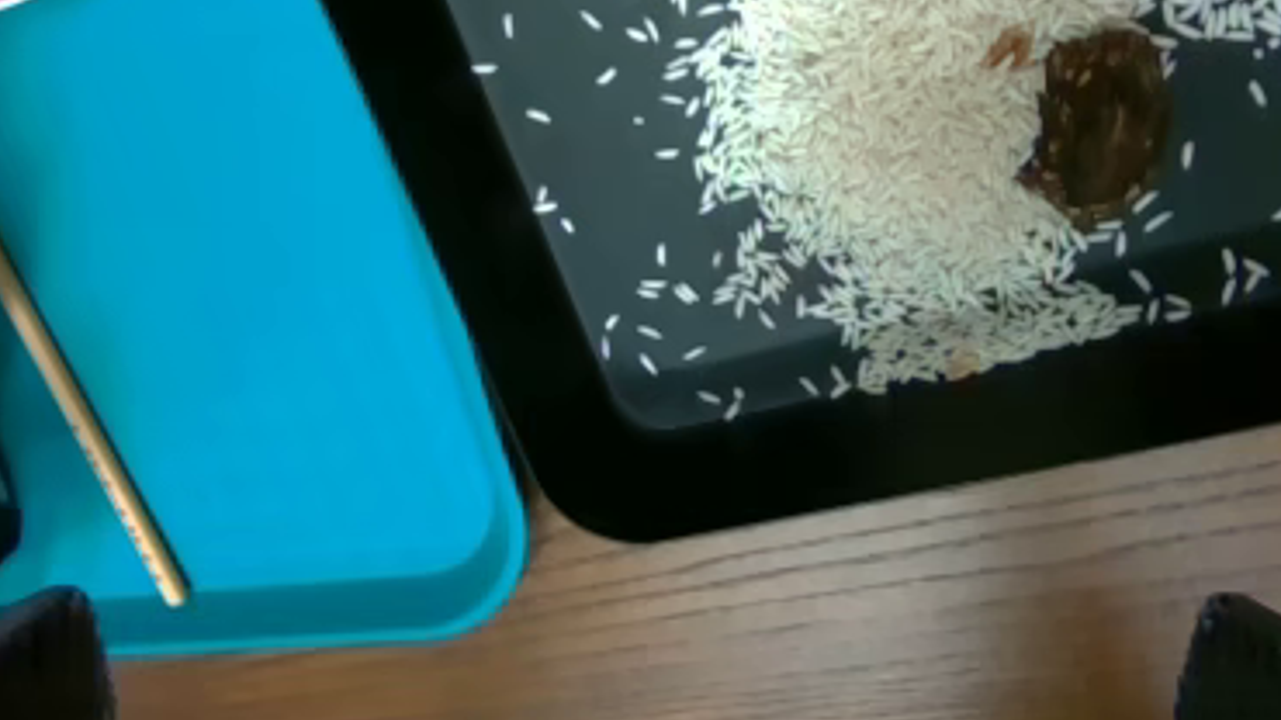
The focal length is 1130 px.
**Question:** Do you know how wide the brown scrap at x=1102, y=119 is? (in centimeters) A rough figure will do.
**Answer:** about 3 cm

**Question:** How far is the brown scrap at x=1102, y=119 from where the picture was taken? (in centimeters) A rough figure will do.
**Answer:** about 24 cm

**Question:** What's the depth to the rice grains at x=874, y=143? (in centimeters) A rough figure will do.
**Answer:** about 28 cm

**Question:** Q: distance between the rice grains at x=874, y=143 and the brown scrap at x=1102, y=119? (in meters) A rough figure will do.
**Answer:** about 0.05 m

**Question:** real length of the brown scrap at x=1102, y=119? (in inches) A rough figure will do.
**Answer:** about 2 in

